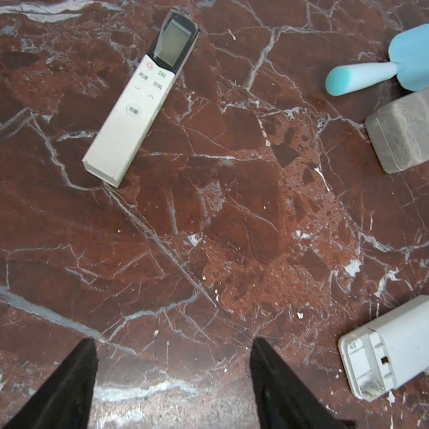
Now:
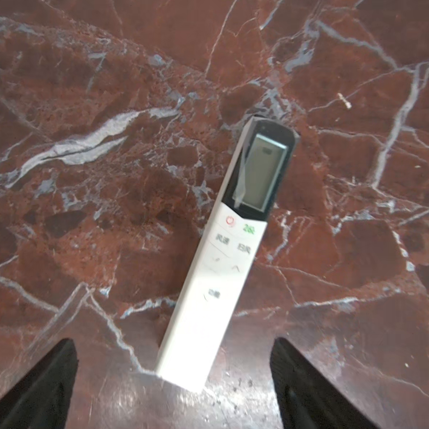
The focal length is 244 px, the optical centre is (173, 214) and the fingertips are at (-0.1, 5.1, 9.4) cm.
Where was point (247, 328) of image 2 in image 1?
[158, 165]
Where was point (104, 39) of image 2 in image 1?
out of view
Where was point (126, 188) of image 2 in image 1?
[76, 48]
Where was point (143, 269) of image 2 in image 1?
[81, 108]
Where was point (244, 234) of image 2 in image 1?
[158, 76]
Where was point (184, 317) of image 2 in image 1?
[109, 124]
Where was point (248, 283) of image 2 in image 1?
[161, 133]
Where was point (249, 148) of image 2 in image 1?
[166, 26]
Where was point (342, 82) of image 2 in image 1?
[231, 24]
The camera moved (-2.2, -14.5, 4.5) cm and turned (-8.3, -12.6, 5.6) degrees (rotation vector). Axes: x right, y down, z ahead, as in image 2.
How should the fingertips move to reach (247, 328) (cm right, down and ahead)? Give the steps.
In image 1: (158, 165)
Lens distortion: small
Corrected for the turn = (158, 165) rotated by (8.3, 12.6, -5.6) degrees = (206, 125)
Disparity in y = 125 - 328 = -203 px
Pixels from centre = 125 - 214 = -89 px
Depth = (focal length · move down - pixels from centre · move ahead) / disparity = (244 · (-14.5) - (-89) · 4.5) / (-203) = (-3538 - (-400.5)) / (-203) = -3137.5 / (-203) = 15.5 cm
Right of the camera ≈ 4.7 cm
Down from the camera ≈ 6.8 cm
From the fingertips = (right, down, depth) - fingertips = (4.7, 6.8, 15.5) - (-0.1, 5.1, 9.4) = (4.8, 1.7, 6.1) cm
Between the fingers? no
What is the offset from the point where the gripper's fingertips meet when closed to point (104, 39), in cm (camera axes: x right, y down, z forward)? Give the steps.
In image 1: out of view, so can't triangulate
Depth by eye ≈ 16.4 cm
Right of the camera ≈ -4.7 cm
Down from the camera ≈ -11.0 cm
From the fingertips = (right, down, depth) - fingertips = (-4.7, -11.0, 16.4) - (-0.1, 5.1, 9.4) = (-4.6, -16.1, 7.0) cm
Between the fingers? no
